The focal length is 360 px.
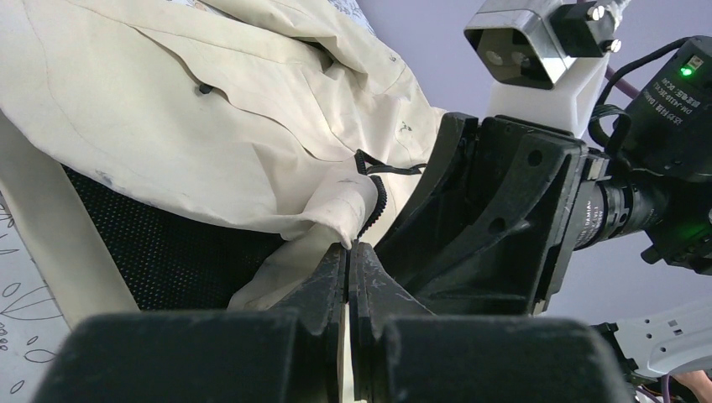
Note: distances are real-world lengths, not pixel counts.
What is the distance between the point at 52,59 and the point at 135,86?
4.2cm

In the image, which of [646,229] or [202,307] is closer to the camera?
[202,307]

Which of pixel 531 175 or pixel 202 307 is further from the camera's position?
pixel 202 307

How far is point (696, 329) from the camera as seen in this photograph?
399mm

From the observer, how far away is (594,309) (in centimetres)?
79.1

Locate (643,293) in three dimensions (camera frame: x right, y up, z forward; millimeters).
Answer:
(595, -183, 743)

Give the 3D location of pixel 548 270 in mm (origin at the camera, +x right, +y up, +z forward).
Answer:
(93, -32, 175)

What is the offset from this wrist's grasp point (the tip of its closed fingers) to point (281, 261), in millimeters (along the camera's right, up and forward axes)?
(-44, -15, 71)

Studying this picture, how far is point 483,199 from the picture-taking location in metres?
0.195

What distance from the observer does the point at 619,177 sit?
20.3 cm

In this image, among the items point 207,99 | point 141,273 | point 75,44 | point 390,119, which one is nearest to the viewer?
point 141,273

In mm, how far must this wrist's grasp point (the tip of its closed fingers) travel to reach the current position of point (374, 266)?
40

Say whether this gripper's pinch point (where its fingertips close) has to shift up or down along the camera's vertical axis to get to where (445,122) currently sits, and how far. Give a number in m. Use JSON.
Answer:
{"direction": "up", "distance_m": 0.065}

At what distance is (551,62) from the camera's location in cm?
15.6

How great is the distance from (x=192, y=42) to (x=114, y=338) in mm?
298

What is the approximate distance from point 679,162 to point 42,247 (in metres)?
0.305

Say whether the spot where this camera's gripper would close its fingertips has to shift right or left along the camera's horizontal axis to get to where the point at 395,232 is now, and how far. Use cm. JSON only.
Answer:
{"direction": "right", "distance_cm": 2.3}

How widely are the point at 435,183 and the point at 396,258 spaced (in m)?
0.046

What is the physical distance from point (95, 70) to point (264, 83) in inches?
5.61

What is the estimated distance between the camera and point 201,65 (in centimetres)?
27.4

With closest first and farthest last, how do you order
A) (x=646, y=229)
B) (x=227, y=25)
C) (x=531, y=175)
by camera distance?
(x=531, y=175) < (x=646, y=229) < (x=227, y=25)

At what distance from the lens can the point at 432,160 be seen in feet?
0.668

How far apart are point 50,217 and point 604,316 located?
95.4 cm

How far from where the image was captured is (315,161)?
0.338 metres

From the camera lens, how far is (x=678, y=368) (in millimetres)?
411

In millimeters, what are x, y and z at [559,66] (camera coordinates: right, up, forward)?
(89, 61, 158)

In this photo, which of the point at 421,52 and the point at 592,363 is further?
the point at 421,52
